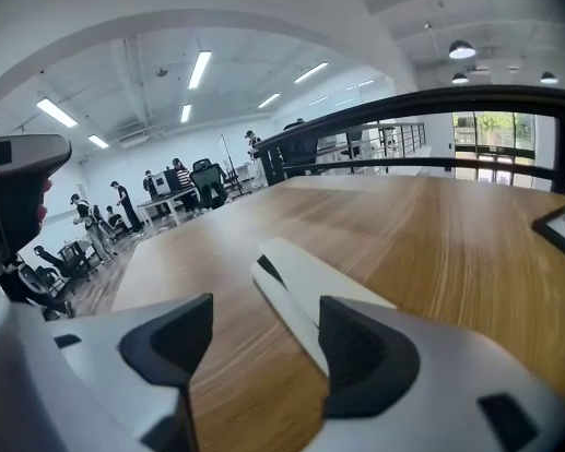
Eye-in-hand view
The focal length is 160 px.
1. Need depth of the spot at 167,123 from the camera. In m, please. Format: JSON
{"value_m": 4.19}
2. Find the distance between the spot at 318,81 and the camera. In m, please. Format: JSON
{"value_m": 4.39}
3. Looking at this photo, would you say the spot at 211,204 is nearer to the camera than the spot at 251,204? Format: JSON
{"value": false}
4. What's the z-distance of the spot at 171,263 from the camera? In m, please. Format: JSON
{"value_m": 0.31}
